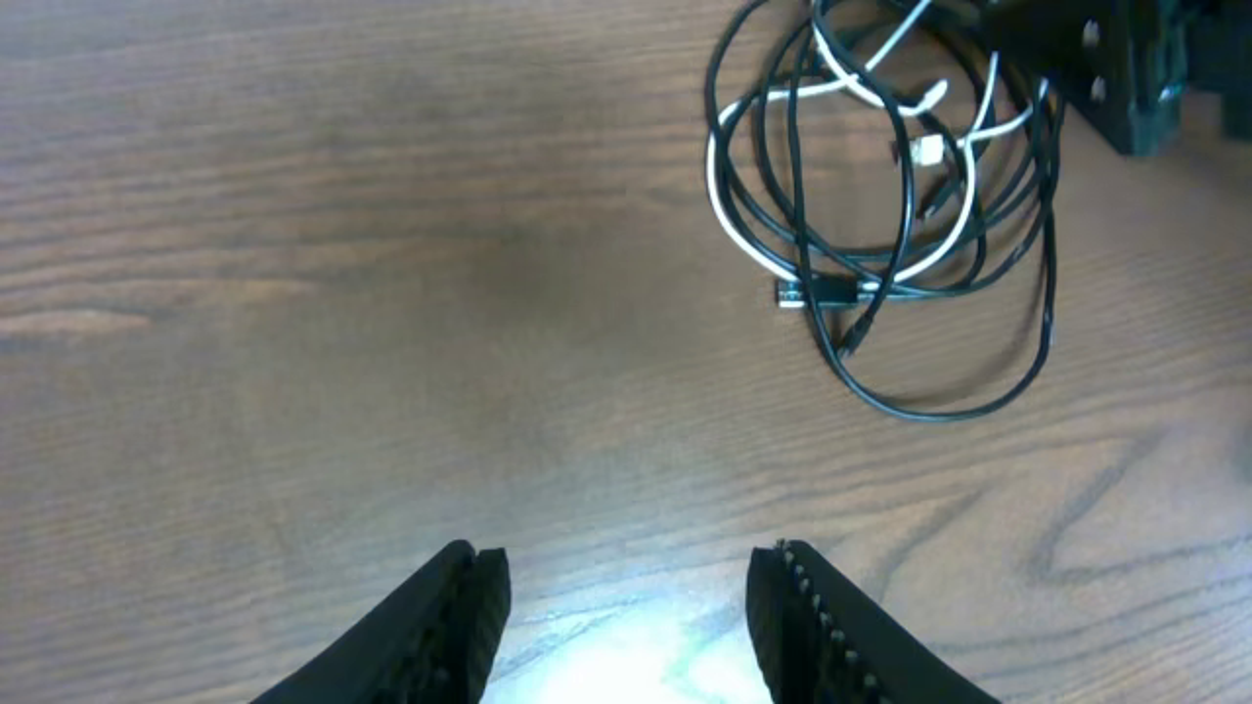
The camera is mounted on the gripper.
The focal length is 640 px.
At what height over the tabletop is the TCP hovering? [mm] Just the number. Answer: 204
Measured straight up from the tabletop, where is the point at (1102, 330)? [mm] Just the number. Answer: 0
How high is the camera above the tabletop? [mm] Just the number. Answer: 304
